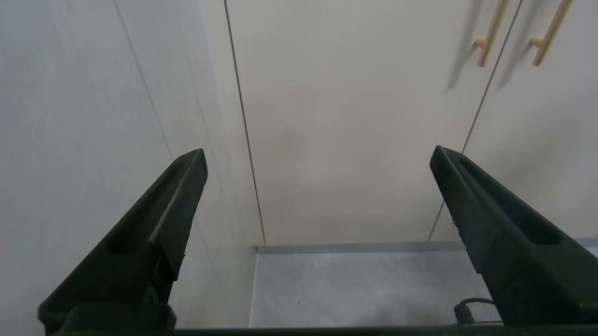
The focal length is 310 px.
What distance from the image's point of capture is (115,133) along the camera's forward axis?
0.203 m

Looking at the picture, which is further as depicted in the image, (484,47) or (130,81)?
(484,47)

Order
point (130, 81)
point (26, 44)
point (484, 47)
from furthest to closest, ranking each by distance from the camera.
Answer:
point (484, 47), point (130, 81), point (26, 44)

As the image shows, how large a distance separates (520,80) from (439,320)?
54.5 cm

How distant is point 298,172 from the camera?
59.8 cm

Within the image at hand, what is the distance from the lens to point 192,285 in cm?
35.1

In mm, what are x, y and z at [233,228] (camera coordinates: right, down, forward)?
(-118, 103, 551)

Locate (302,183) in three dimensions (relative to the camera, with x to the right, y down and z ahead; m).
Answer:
(0.009, 0.023, 0.616)

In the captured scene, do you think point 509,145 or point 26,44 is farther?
point 509,145

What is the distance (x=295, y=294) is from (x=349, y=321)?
0.461 feet

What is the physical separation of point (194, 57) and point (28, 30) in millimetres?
242

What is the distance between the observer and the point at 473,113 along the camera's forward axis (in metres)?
0.517

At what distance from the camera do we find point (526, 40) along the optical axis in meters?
0.431

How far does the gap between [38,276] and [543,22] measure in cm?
60.1

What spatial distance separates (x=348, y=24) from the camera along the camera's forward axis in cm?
42.6

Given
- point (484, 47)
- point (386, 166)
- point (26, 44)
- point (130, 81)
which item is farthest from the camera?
point (386, 166)

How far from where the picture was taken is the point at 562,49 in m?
0.438

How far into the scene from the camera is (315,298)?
73.0cm

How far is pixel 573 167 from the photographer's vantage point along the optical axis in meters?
0.586

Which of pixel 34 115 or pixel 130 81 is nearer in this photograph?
pixel 34 115

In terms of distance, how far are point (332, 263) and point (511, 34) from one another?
0.615 meters

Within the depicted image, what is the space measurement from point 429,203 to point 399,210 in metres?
0.066

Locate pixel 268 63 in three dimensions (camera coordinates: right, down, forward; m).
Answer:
(-0.044, -0.165, 0.457)
